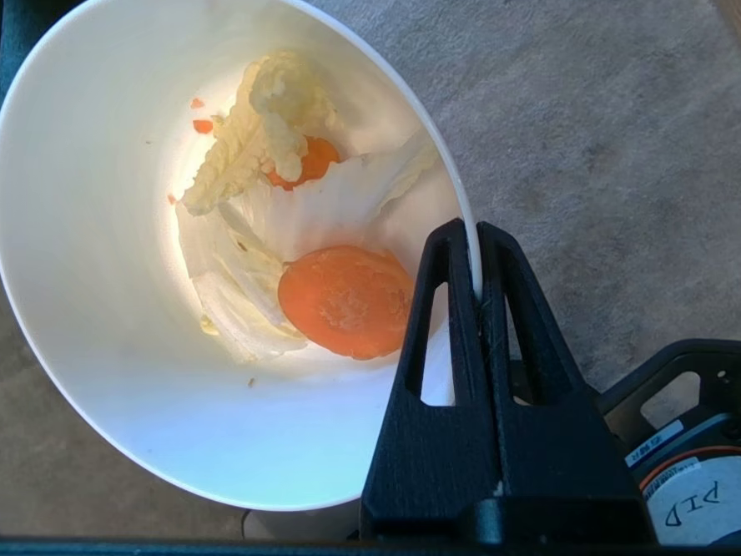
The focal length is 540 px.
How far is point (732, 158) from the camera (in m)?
0.705
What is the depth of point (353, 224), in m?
0.155
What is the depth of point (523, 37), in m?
0.700
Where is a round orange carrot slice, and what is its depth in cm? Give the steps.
Pixel: (346, 283)
Edge pixels: (333, 350), (354, 247)
Size in the image = sqrt((354 - 333)^2 + (350 - 247)^2) = 105 px
Real size ≈ 3.0 cm
Depth = focal length * real size / size in the image = 540 * 3.0 / 105 = 15.4 cm
